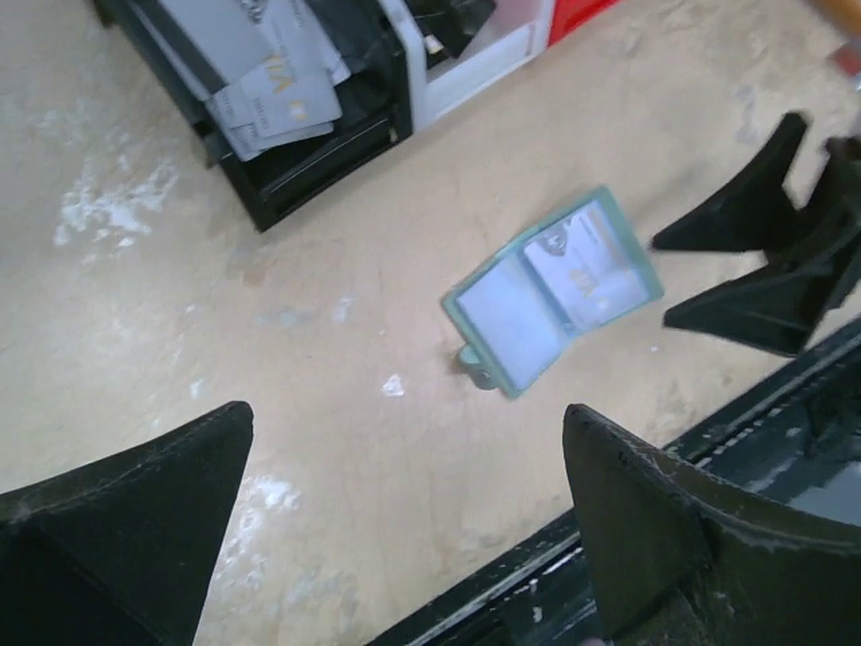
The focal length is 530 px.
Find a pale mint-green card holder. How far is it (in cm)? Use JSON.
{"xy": [575, 272], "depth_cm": 42.5}
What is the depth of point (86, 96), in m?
0.30
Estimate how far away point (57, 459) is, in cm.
31.1
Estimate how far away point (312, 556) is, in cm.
37.9
